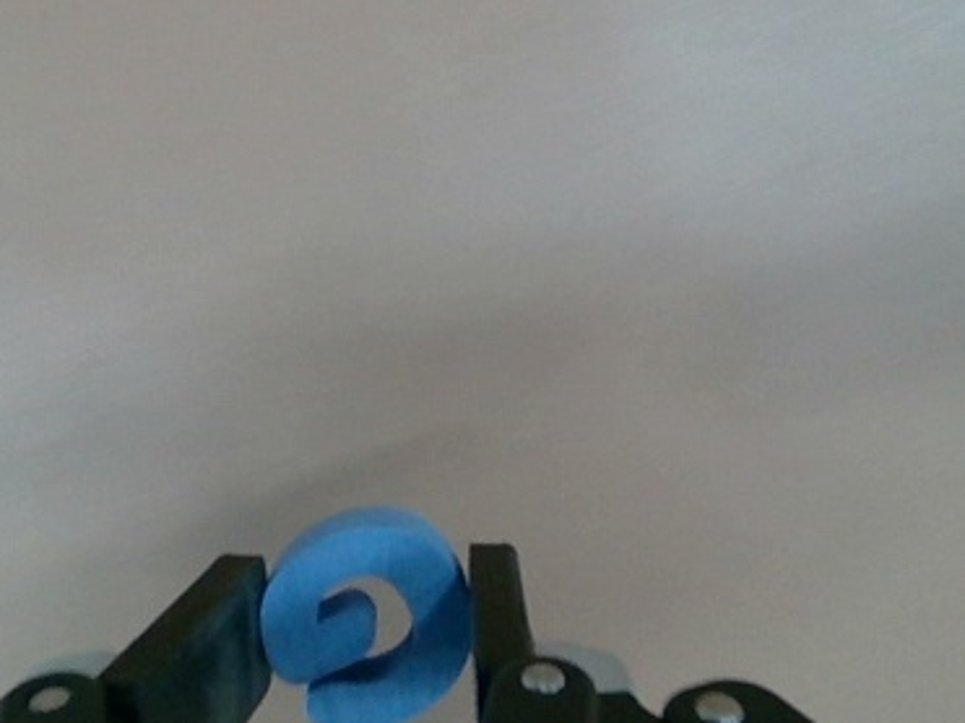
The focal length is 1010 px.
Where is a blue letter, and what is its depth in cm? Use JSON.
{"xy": [360, 615], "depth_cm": 15.6}
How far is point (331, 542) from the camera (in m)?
0.150
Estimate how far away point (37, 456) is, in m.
0.289
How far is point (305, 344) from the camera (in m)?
0.275
